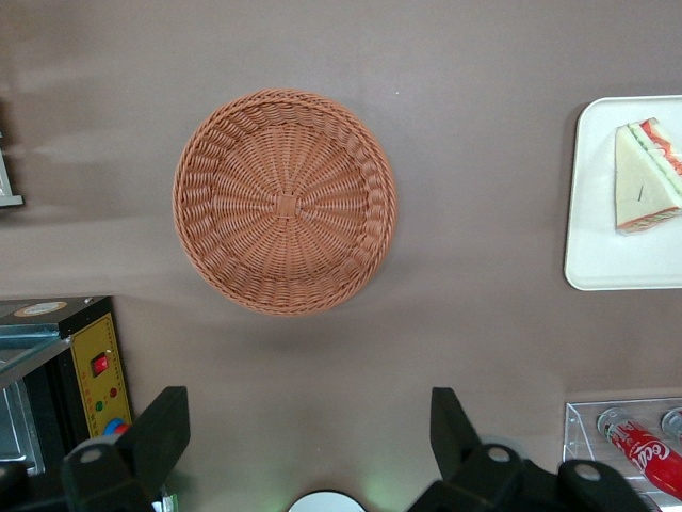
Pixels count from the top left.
the basket at (285, 202) distance from lens = 57.6 centimeters
depth of point (180, 36) = 54.2 centimeters
the tray at (597, 257) distance from lens = 59.2 centimeters
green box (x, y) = not in frame
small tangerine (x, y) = small tangerine not visible
